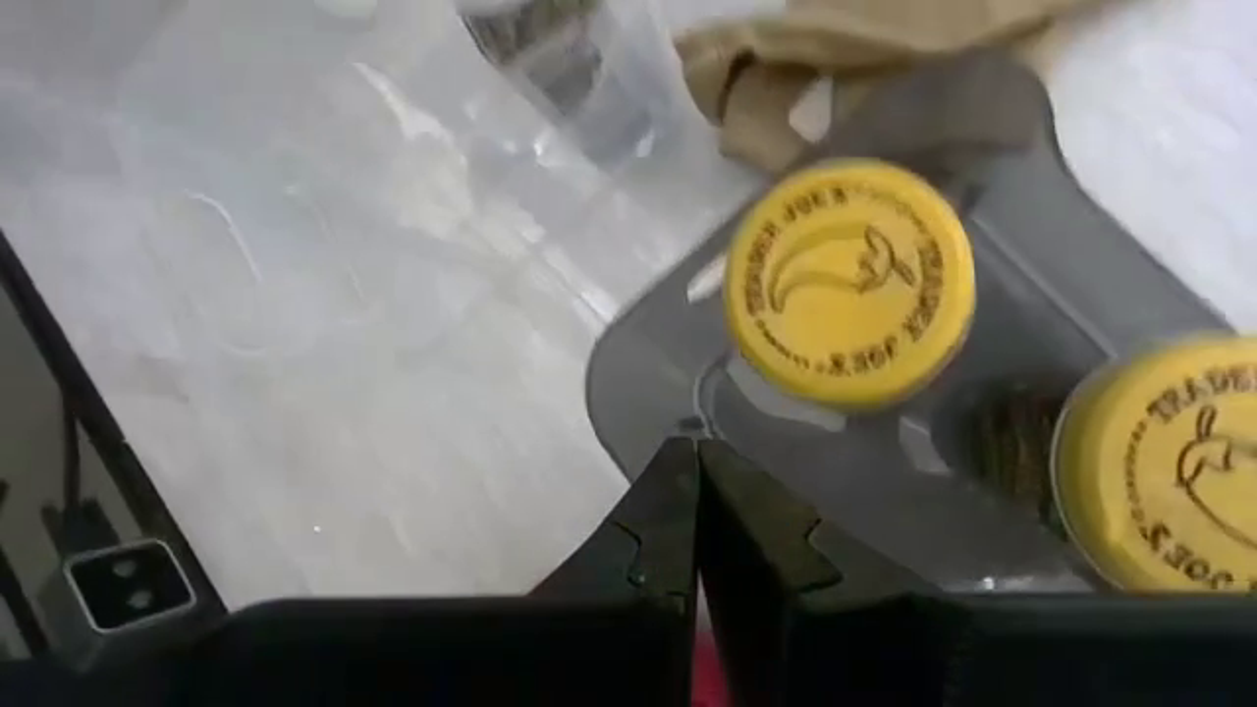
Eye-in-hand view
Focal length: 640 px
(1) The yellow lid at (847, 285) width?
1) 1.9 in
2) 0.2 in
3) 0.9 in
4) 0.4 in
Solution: 1
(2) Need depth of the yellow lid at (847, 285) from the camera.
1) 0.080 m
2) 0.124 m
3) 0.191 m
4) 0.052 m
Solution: 2
